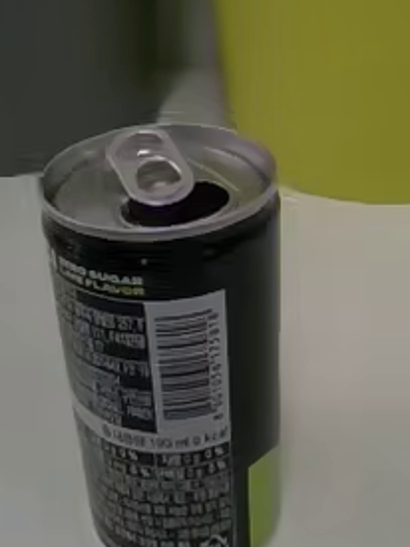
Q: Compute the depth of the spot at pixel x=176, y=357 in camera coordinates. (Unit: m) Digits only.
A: 0.162
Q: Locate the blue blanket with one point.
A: No blue blanket in view.
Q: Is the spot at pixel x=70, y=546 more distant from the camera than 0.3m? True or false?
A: False.
